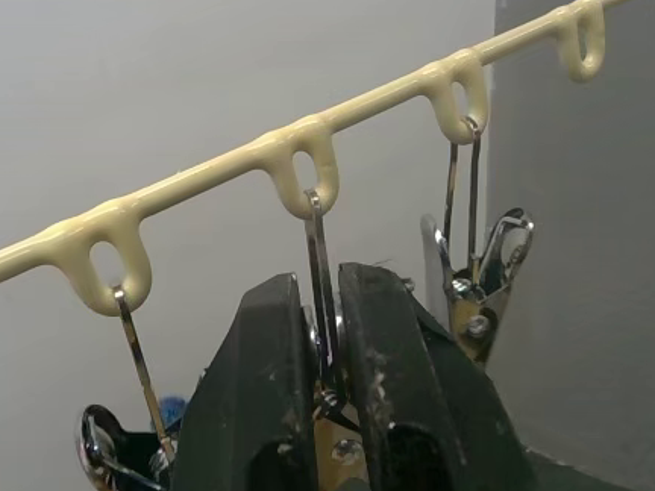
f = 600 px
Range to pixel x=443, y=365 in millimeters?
76 mm
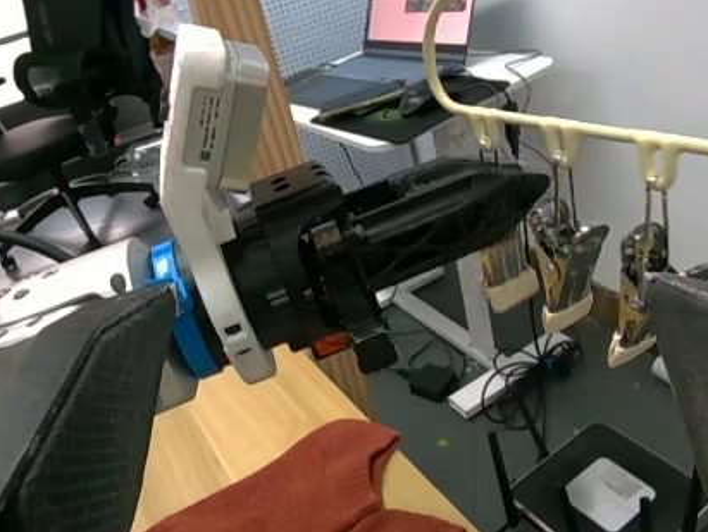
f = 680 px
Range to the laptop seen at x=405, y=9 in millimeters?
1357 mm
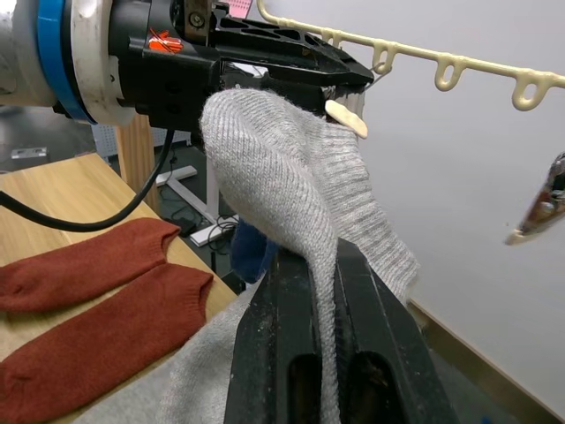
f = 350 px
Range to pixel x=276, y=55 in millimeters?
151 mm
